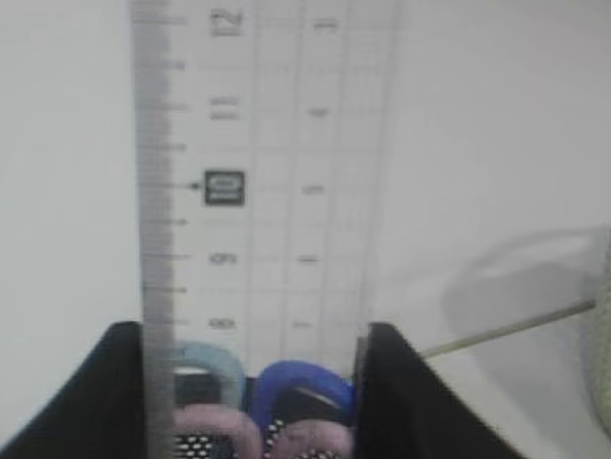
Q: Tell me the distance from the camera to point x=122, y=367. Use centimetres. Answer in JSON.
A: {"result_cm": 10.2}
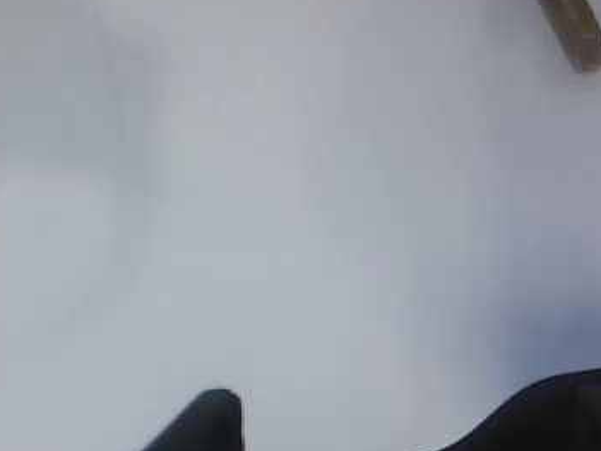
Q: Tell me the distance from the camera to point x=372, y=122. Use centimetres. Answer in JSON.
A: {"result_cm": 33.2}
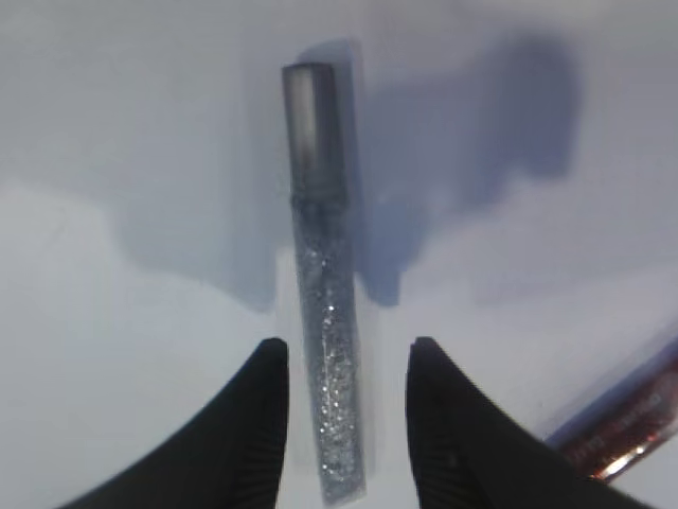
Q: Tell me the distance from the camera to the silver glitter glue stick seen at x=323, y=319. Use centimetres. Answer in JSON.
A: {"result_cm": 13.9}
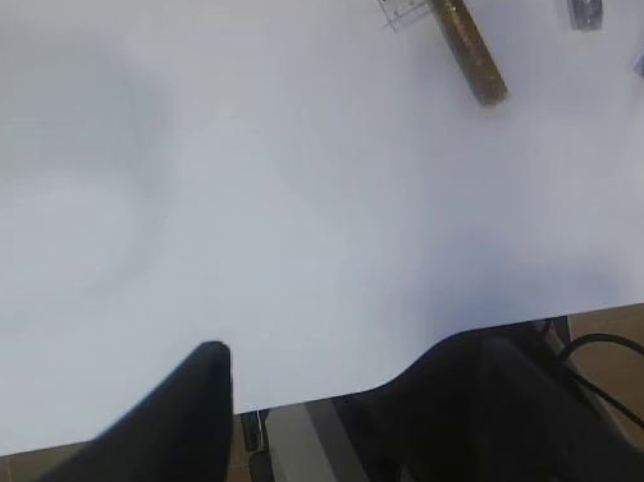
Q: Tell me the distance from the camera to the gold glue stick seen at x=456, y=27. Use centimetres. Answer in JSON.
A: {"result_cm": 32.7}
